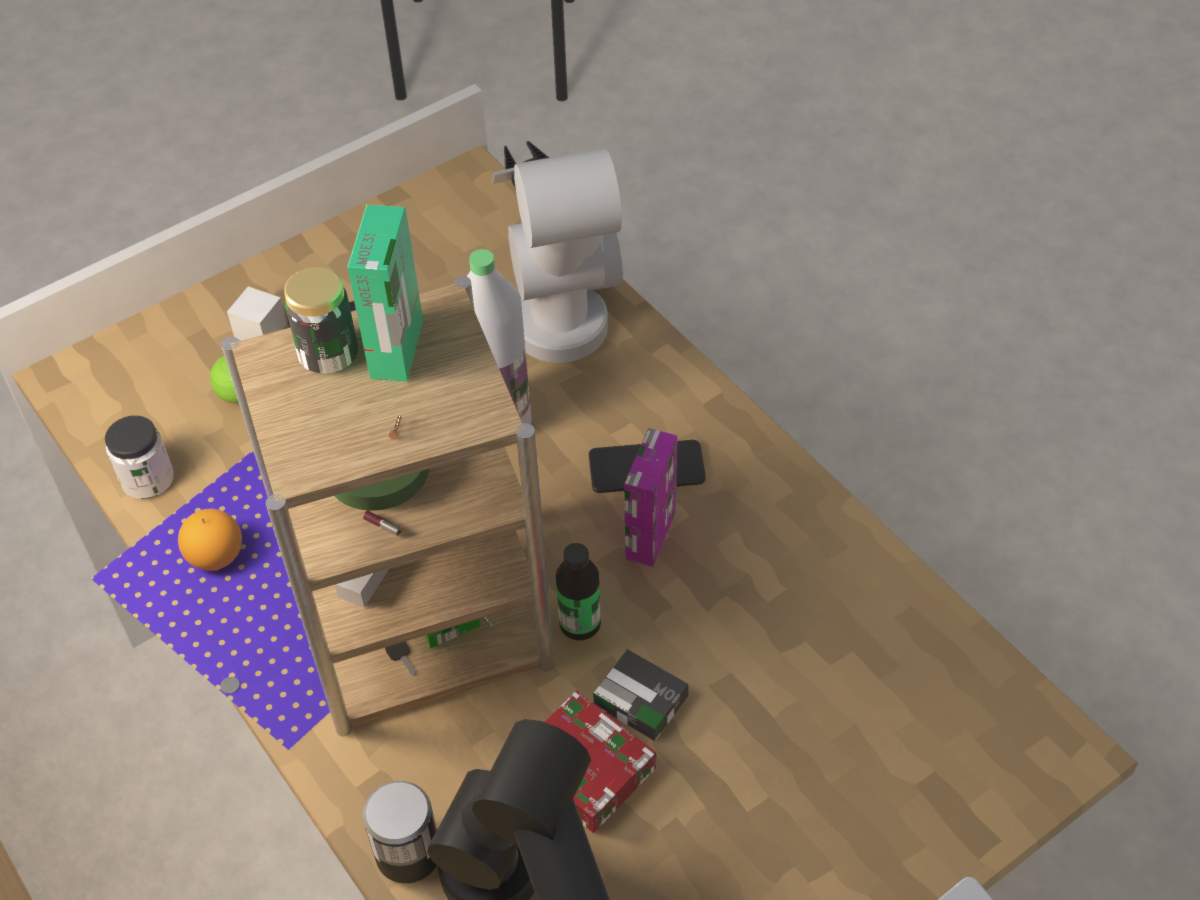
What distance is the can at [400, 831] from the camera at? 1.70 m
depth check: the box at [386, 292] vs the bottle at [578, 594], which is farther the bottle
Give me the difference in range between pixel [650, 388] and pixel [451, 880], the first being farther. 0.48 m
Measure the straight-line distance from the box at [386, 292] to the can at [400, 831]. 0.58 m
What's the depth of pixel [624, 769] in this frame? 1.82 m
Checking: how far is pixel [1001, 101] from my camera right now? 3.71 m
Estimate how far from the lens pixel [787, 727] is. 1.89 m
